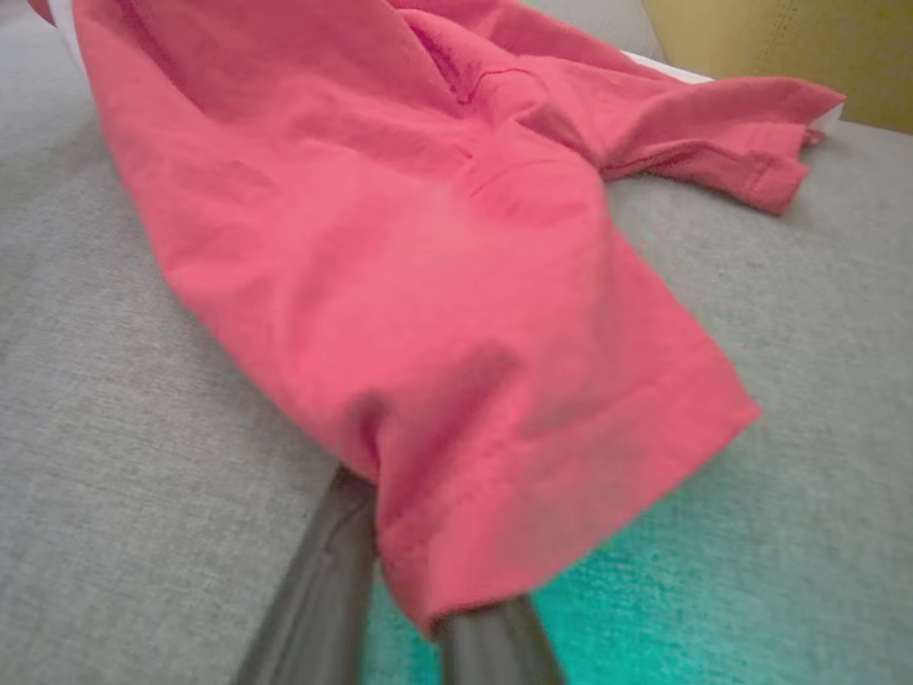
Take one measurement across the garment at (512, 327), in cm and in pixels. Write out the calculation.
Physical size ≈ 15.2 cm
Opposite edges: (146, 229), (743, 390)
Size in pixels = √((743 − 146)² + (390 − 229)²) = 618 px
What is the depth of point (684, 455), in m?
0.091
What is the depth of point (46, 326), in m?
0.127
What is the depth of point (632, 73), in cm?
24.4
